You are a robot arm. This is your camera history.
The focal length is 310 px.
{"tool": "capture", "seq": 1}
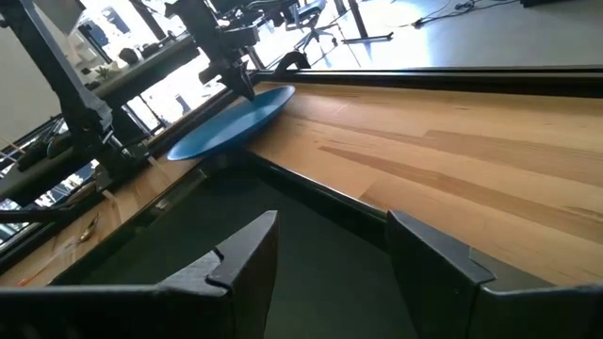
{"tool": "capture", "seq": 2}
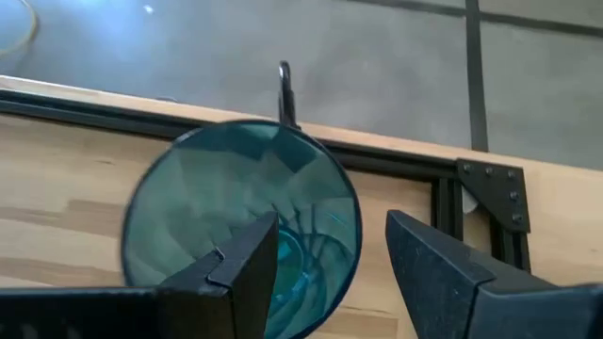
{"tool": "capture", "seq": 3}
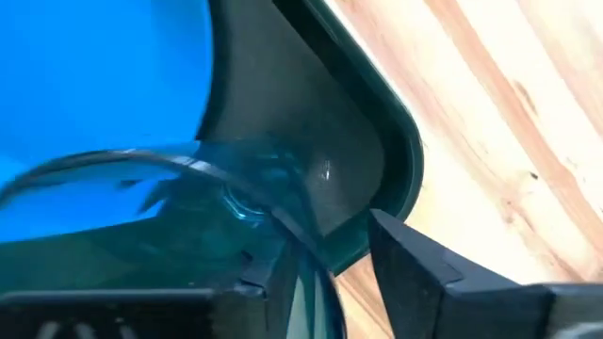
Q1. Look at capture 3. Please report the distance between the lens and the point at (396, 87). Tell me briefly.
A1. Roughly 20.4 centimeters.

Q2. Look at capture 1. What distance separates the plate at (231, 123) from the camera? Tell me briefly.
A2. Maybe 61.4 centimeters.

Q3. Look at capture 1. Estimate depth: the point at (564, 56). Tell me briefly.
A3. That's 175.1 centimeters.

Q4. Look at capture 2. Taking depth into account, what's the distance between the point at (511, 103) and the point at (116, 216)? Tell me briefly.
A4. Roughly 150.5 centimeters in a straight line.

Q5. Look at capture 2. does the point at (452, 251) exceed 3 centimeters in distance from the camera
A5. yes

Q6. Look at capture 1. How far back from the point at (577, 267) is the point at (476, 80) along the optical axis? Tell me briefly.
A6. The gap is 16.1 centimeters.

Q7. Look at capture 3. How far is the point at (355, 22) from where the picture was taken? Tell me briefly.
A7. 19.6 centimeters from the camera.

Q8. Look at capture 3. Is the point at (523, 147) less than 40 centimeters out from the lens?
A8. yes

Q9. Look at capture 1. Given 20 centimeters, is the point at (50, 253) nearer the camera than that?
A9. no

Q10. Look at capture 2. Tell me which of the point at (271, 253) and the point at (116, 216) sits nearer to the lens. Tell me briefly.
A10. Should be the point at (271, 253).

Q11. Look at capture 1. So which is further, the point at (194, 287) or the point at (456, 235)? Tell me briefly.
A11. The point at (456, 235) is further.

